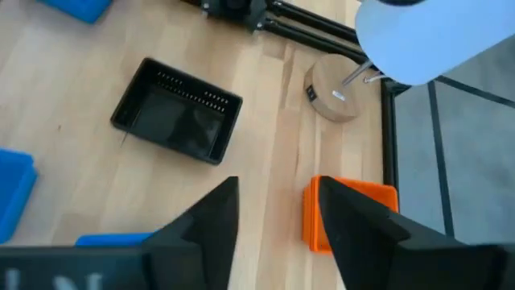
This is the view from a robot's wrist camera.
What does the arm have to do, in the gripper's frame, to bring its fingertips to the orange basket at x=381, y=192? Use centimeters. 20.7 to the right / 18.4 down / 30.1 forward
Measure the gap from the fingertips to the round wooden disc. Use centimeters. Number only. 43.8
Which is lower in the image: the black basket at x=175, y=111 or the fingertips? the fingertips
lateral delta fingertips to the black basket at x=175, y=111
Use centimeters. 14.9 to the left
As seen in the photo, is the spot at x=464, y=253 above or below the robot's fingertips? below
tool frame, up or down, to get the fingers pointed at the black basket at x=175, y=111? down
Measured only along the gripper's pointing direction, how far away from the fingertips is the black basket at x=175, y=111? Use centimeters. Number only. 32.7
